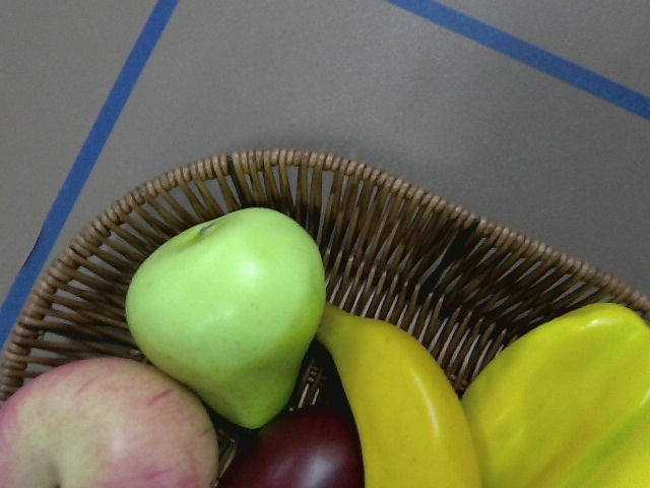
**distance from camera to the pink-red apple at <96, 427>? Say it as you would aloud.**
Fifteen centimetres

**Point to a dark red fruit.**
<305, 451>

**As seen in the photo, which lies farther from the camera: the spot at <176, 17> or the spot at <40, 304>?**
The spot at <176, 17>

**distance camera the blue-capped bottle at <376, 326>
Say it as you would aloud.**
Not found

